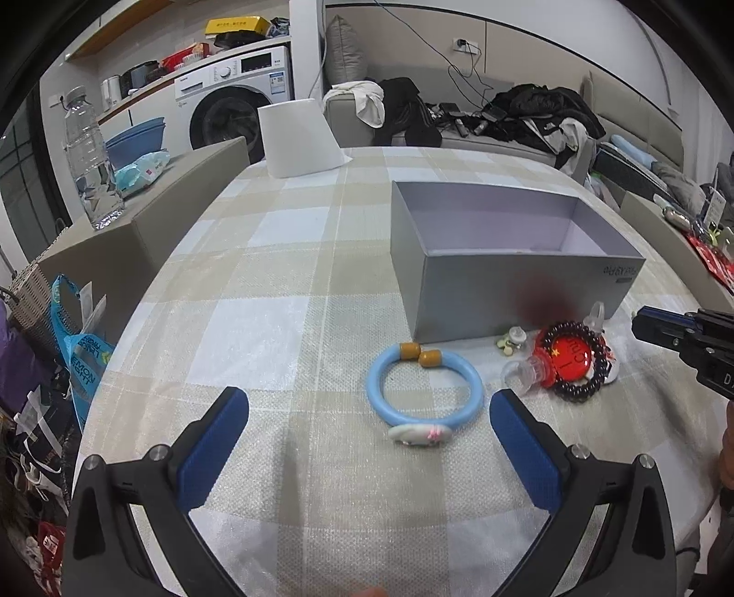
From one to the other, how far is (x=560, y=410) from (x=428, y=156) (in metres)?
0.473

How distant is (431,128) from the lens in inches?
39.82

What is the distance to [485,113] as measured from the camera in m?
1.001

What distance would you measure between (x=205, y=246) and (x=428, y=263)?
0.776 ft

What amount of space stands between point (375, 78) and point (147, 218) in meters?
1.571

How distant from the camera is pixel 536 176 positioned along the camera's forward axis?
1.365ft

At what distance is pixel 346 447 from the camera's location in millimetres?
124

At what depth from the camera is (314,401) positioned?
0.141 metres

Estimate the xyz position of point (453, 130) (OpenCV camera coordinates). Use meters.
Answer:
(0.395, -0.843, 1.061)

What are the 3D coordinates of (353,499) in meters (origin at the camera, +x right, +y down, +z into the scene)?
(-0.006, 0.082, 0.106)

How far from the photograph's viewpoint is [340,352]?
16.3 centimetres

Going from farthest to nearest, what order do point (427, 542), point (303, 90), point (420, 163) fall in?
1. point (303, 90)
2. point (420, 163)
3. point (427, 542)

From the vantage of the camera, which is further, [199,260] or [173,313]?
[199,260]

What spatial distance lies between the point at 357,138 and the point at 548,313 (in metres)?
1.094

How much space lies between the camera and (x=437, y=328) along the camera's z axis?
6.31 inches

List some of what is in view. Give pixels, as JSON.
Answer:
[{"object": "clear plastic ring", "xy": [523, 370]}, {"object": "dark bead bracelet", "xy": [574, 365]}, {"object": "light-blue bangle", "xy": [425, 393]}]

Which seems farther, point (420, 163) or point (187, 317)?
point (420, 163)

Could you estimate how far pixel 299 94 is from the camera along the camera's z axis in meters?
0.991
